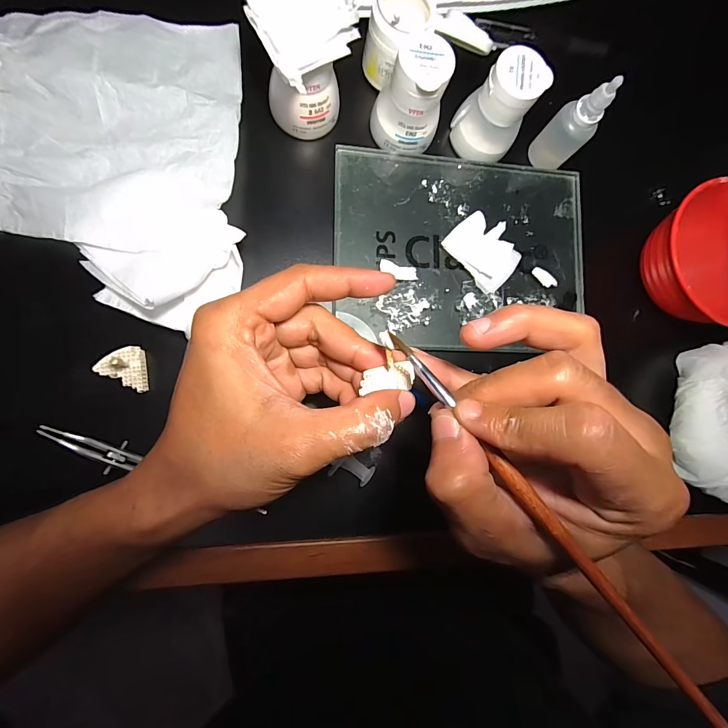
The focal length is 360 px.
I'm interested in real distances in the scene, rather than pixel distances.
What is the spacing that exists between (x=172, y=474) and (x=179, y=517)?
0.72 inches

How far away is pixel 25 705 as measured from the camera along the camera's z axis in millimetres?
751

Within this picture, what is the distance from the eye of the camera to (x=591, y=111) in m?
0.252

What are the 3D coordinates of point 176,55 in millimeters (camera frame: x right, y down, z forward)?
(-131, -216, 255)

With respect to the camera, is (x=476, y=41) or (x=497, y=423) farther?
(x=476, y=41)

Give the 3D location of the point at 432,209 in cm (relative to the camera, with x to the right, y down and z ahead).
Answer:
(5.2, -11.8, 27.8)

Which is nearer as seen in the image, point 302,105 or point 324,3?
point 324,3

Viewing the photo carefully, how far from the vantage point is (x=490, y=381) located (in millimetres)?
149

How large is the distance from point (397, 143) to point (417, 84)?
4.4cm

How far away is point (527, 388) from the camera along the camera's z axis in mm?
140

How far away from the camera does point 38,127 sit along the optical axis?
233 mm

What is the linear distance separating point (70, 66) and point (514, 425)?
0.334m

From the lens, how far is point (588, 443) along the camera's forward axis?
113 millimetres

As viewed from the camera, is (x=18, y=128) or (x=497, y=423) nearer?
(x=497, y=423)

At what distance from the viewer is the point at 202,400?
0.495 ft

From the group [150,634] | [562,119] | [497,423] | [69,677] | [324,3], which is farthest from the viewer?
[150,634]

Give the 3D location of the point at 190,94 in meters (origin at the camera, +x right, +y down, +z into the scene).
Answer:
(-0.117, -0.181, 0.245)

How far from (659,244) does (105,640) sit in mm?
1299

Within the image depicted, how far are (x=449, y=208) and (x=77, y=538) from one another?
0.967 ft

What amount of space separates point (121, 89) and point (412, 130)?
0.642ft

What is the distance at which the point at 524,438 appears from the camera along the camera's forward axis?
0.128 meters

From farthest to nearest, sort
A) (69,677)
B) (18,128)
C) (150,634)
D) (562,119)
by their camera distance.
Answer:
(150,634) → (69,677) → (562,119) → (18,128)

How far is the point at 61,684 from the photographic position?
0.809m
